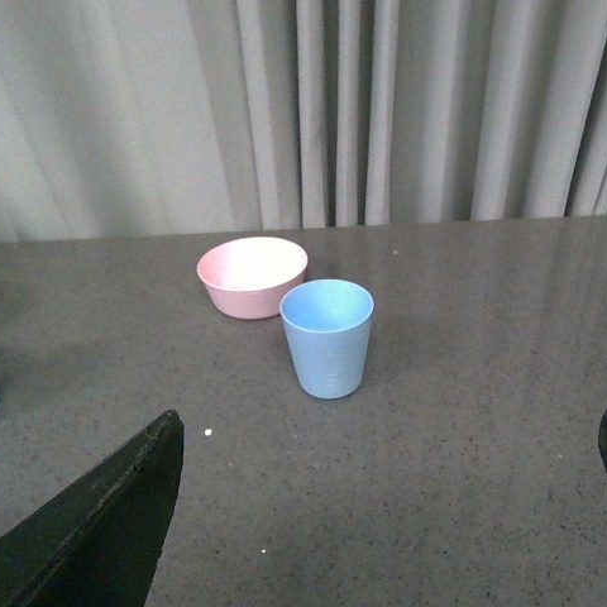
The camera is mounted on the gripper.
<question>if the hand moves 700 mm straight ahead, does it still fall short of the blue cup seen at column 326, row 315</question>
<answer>no</answer>
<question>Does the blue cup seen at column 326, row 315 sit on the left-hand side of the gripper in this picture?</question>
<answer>yes</answer>
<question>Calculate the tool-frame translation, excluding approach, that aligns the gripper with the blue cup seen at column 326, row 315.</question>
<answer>28 mm to the left and 161 mm down</answer>
